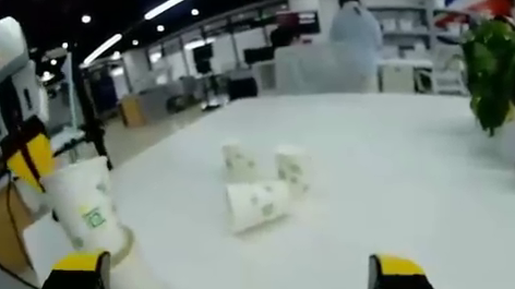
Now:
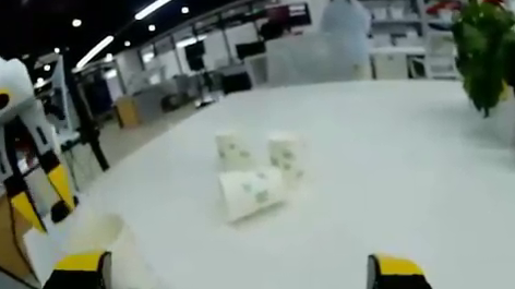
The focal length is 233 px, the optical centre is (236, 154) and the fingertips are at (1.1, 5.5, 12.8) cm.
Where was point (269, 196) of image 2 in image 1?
[275, 209]
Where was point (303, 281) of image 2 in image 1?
out of view
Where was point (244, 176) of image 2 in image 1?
[251, 188]
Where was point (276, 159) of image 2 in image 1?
[283, 173]
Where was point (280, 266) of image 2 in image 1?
[284, 279]
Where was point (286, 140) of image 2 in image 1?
[294, 154]
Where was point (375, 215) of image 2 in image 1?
[379, 229]
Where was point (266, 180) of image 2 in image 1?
[273, 193]
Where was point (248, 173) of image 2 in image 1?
[254, 186]
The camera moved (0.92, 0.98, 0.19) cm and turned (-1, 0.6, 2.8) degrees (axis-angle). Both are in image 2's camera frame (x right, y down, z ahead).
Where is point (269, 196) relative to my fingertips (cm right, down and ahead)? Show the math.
In image 1: (275, 209)
Lens distortion: small
Corrected for the turn = (275, 209) rotated by (1, -0.6, -2.8) degrees = (275, 203)
Disparity in y = 203 - 196 = 7 px, too small to triangulate
Depth by eye ≈ 30.3 cm
Right of the camera ≈ 4.4 cm
Down from the camera ≈ 5.7 cm
Offset = (right, down, depth) - fingertips = (4.4, 5.7, 30.3) - (1.1, 5.5, 12.8) = (3.3, 0.2, 17.5) cm
Is that point where the fingertips would close? no
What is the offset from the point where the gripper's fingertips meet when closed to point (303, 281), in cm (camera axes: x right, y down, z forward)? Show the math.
In image 1: out of view, so can't triangulate
Depth by eye ≈ 20.1 cm
Right of the camera ≈ 6.8 cm
Down from the camera ≈ 12.9 cm
Offset = (right, down, depth) - fingertips = (6.8, 12.9, 20.1) - (1.1, 5.5, 12.8) = (5.7, 7.4, 7.3) cm
Is that point where the fingertips would close? no
